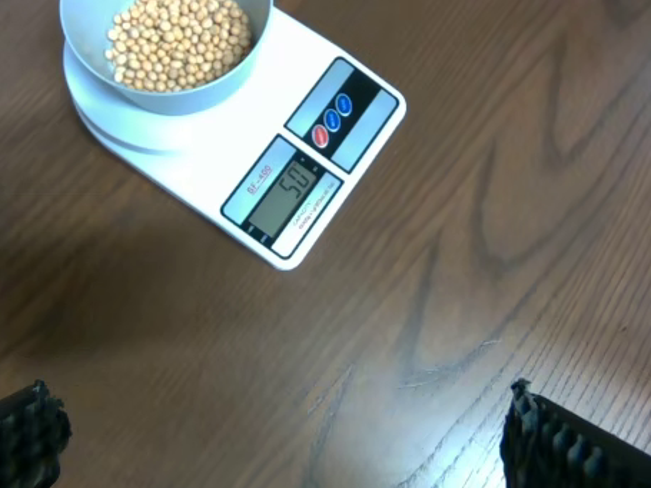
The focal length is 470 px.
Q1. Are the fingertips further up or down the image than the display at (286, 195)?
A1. down

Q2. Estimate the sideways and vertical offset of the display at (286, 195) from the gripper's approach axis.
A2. 1mm to the left, then 27mm down

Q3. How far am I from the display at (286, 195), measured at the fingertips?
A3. 223mm

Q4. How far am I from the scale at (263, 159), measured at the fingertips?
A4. 233mm

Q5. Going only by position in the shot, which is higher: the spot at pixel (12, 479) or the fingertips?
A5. the fingertips

